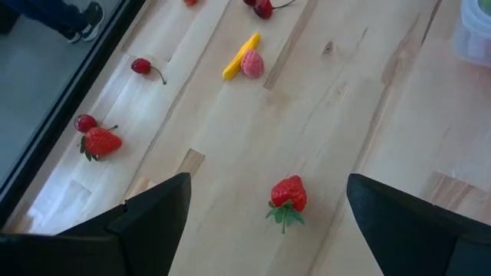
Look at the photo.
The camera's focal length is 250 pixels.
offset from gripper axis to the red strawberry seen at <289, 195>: 2.5cm right and 6.1cm down
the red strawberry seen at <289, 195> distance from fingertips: 10.9cm
